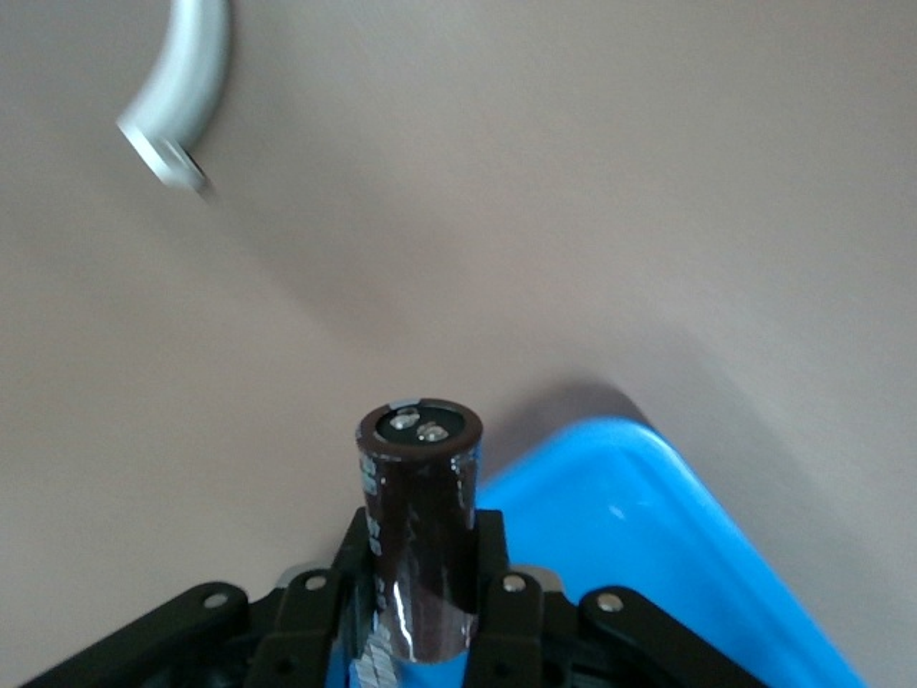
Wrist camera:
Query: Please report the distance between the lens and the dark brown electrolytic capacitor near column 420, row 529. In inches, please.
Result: 4.9 in
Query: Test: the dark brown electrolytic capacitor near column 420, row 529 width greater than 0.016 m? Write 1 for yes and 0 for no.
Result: 1
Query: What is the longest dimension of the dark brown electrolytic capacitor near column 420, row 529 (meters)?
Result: 0.064 m
